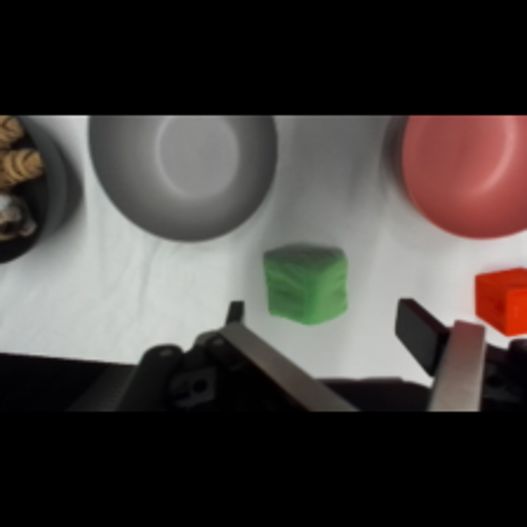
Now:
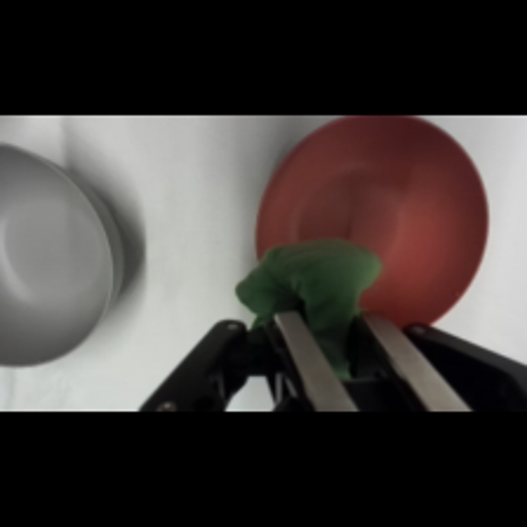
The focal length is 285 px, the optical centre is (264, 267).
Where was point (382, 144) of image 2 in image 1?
out of view
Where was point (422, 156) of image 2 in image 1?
out of view
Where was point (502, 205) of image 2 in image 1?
out of view
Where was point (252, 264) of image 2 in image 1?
[367, 176]
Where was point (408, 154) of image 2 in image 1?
out of view
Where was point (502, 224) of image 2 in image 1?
out of view
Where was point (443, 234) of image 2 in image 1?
out of view
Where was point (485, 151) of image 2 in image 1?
out of view
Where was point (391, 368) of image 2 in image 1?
on the gripper
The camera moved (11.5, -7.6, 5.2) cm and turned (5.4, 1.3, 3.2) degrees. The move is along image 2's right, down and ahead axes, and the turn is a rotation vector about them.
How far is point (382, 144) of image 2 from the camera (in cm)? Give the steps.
Match in image 1: out of view, so can't triangulate
Depth by eye ≈ 23.2 cm
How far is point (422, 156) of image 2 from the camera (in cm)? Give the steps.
Match in image 1: out of view, so can't triangulate
Depth by eye ≈ 22.7 cm
